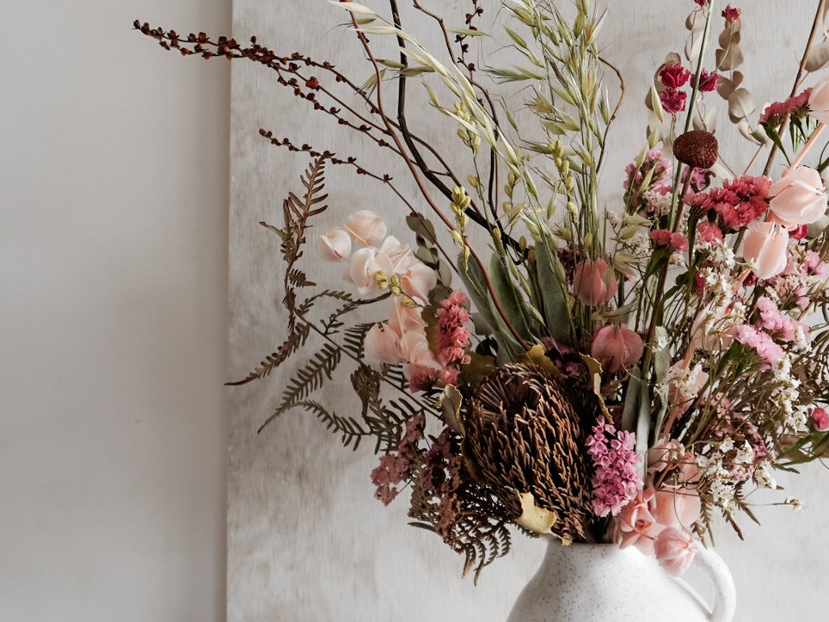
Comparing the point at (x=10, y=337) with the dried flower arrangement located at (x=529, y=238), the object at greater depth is the point at (x=10, y=337).
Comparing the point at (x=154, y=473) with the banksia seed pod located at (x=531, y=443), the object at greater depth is the point at (x=154, y=473).
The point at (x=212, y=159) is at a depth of 138 centimetres.
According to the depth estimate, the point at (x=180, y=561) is 138 centimetres from the camera.
